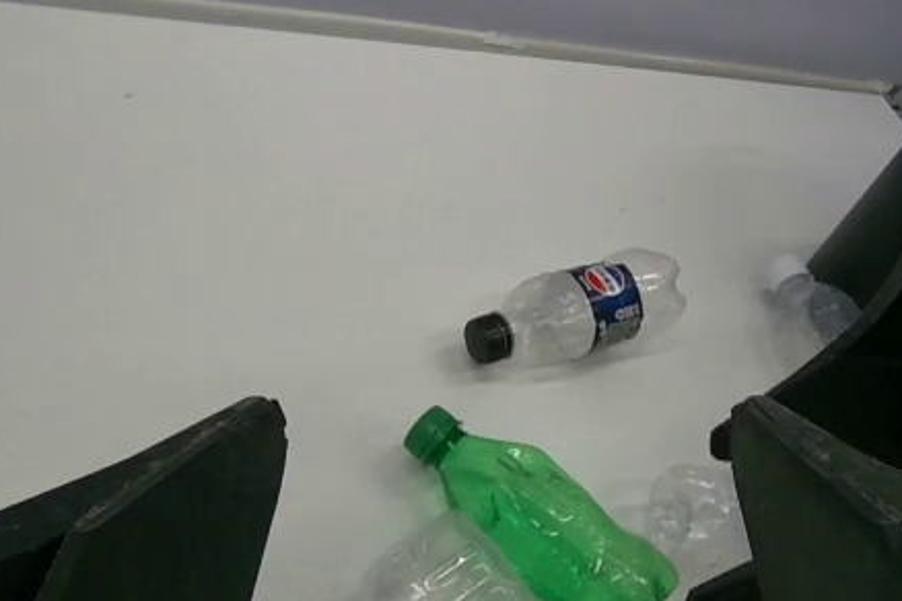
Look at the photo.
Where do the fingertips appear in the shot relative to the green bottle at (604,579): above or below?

Above.

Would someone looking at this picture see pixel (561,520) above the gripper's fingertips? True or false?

False.

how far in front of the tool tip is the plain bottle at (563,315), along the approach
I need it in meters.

0.23 meters.

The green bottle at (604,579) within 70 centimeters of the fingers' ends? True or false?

True.

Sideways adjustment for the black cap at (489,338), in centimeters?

2 centimeters to the left.

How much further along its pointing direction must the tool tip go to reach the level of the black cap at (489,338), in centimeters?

21 centimeters.

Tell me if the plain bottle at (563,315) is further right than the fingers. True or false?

True.

